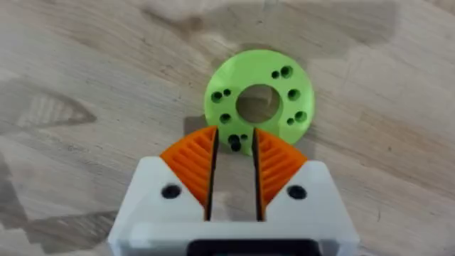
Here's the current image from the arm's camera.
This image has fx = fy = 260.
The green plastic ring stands 5.2 centimetres high.
